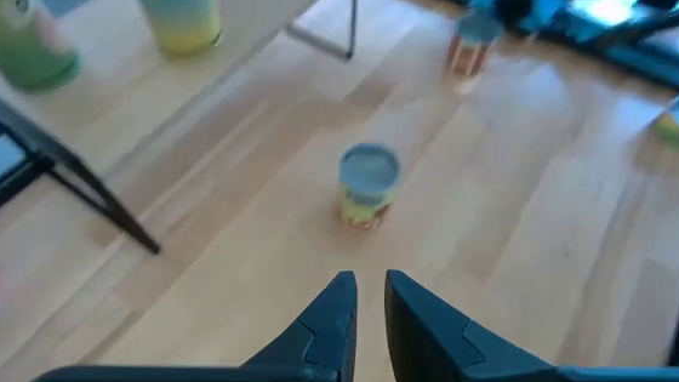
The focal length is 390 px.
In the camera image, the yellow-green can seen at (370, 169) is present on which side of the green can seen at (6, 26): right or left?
right

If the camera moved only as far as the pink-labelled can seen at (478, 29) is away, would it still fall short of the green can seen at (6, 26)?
no

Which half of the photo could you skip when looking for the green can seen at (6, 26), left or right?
right

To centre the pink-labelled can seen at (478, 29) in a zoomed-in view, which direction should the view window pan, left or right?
right

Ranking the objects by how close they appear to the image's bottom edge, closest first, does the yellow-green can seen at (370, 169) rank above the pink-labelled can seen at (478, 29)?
yes

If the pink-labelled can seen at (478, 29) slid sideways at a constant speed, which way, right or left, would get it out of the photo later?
left

